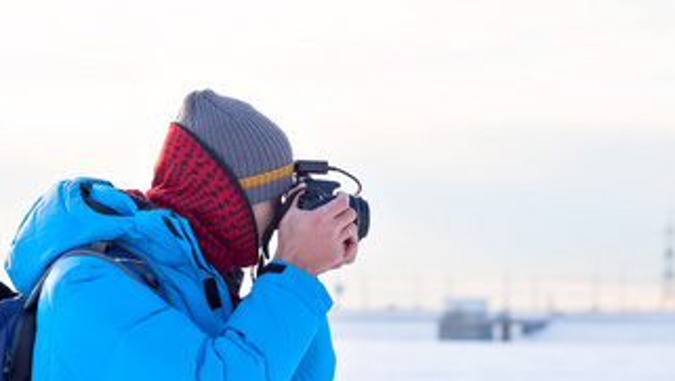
Tell me the distance between the jacket hood at (85, 228) and the surface at (287, 304).
[A] 0.3 ft
[B] 0.2 ft
[C] 0.5 ft
[D] 1.0 ft
D
Quick one: depth of the camera at (326, 192)?
[A] 4.2 ft
[B] 8.0 ft
[C] 2.2 ft
B
What distance separates the jacket sleeve at (169, 354) from the camera?
[A] 7.2 ft
[B] 3.8 ft
[C] 2.0 ft
[D] 1.0 ft
A
i need the depth for the jacket hood at (85, 228)
[A] 15.2 ft
[B] 7.5 ft
[C] 21.7 ft
[D] 10.7 ft
B
how far is the red knit balaclava at (221, 175) from the surface at (101, 285) in real life
[A] 0.9 ft
[B] 2.9 ft
[C] 1.6 ft
A
Quick one: depth of the red knit balaclava at (221, 175)?
[A] 3.9 ft
[B] 7.7 ft
B
Can you tell how far the gray knit hat at (240, 142) is from the camera?
[A] 7.8 ft
[B] 13.1 ft
A
